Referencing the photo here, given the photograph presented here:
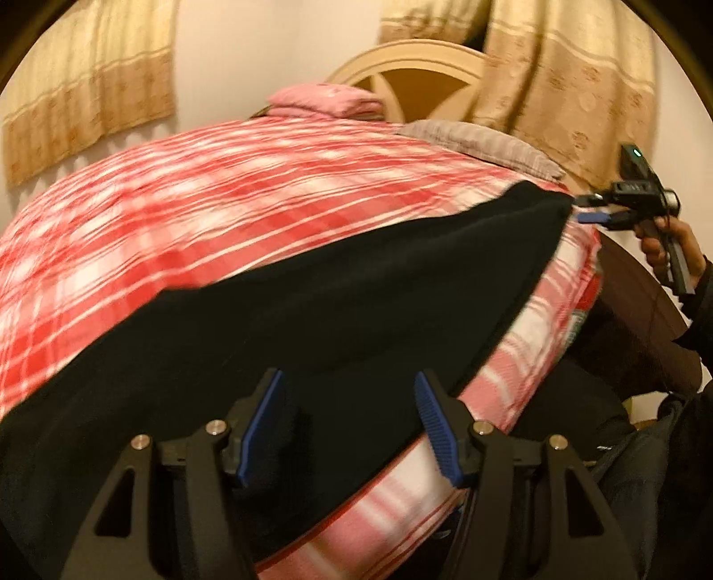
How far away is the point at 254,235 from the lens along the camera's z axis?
0.251 m

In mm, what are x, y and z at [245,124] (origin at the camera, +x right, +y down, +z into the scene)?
(-457, -802, 963)

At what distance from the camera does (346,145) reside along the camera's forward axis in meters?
0.603

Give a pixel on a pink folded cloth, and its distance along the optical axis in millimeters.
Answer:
(325, 101), 1006 millimeters

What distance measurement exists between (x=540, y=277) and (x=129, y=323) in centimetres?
36.8

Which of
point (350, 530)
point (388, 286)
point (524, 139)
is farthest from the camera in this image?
point (524, 139)

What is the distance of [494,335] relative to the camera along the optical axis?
19.1 cm

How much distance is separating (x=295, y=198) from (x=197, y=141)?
701 millimetres

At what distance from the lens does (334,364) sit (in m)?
0.154

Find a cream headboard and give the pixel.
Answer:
(424, 58)

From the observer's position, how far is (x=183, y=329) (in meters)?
0.145

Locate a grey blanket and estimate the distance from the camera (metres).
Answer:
[481, 143], 0.708 metres

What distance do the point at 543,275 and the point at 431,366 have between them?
194 millimetres

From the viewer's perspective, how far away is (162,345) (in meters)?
0.135

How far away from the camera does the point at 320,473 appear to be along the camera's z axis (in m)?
0.115

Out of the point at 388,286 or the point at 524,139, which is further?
the point at 524,139

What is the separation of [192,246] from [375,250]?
175mm

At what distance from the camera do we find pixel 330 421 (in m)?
0.133

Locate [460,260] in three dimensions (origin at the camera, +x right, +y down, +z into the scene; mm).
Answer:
(105, -40, 234)

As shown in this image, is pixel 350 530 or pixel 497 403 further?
pixel 497 403
